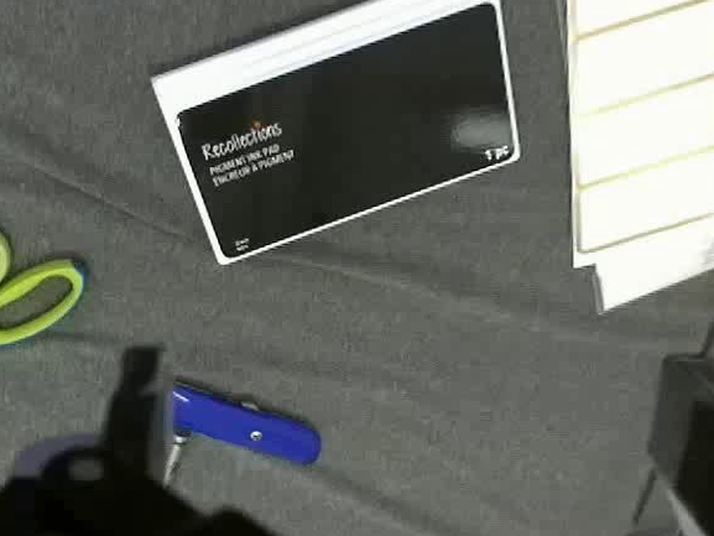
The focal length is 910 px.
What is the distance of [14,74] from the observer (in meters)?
0.47

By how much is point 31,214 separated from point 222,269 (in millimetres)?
121

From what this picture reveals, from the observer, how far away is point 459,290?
62.2 cm

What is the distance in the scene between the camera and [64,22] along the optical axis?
463mm

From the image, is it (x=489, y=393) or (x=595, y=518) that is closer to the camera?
(x=489, y=393)

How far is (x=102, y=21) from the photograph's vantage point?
1.534 feet

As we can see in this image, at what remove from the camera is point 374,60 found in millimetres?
511

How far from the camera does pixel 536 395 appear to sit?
69.1 cm

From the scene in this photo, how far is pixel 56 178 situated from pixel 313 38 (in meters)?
0.17

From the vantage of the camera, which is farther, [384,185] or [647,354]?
[647,354]

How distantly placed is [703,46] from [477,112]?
0.472 feet

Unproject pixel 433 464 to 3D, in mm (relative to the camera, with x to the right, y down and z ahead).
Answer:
(57, 151, 703)

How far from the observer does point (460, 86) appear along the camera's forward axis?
21.04 inches

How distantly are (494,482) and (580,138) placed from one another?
0.955ft

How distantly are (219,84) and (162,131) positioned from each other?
0.04 metres

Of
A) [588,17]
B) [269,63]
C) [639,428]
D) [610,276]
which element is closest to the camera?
[269,63]

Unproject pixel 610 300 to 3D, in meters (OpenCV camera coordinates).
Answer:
(0.175, 0.023, 0.659)

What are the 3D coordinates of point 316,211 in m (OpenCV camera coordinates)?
(-0.025, -0.034, 0.549)

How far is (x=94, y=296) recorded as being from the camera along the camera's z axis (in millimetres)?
551

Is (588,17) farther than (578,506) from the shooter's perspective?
No

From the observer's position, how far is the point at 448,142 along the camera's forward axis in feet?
1.81

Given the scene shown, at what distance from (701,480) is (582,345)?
1.759ft

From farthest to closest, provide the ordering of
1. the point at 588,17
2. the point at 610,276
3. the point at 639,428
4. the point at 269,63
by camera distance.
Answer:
the point at 639,428
the point at 610,276
the point at 588,17
the point at 269,63
